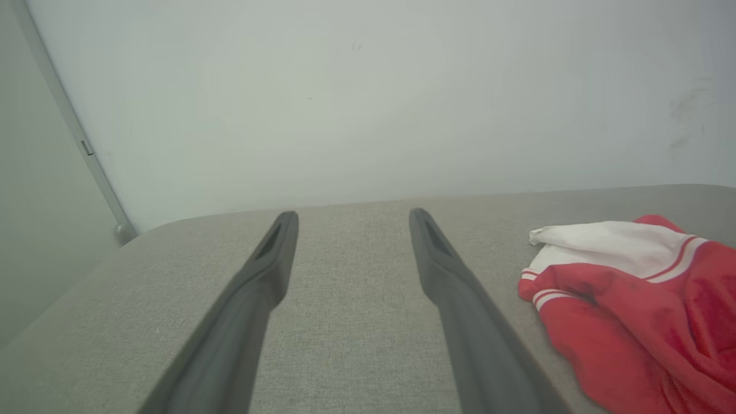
Check: the garment at <621, 311> nearer than 3.5 inches to camera? Reply YES or NO.
NO

Give me the range from the camera to the spot at <584, 129>.
24.7 inches.

What's the camera depth reading for the spot at <558, 217>?
I'd estimate 15.7 inches.

Given 9 inches, is the spot at <235, 237> nearer the camera than that? Reply YES or NO.
NO

Which is further into the scene, the spot at <200, 236> or the spot at <75, 126>?
I think the spot at <75, 126>.

i need the depth for the spot at <616, 81>
Its depth is about 23.0 inches.

Work out how far the spot at <269, 154> is from the camera's viewpoint.
The spot at <269, 154> sits about 26.4 inches away.

what is distance between the spot at <235, 237> and the garment at <621, 311>
The distance is about 17.3 inches.

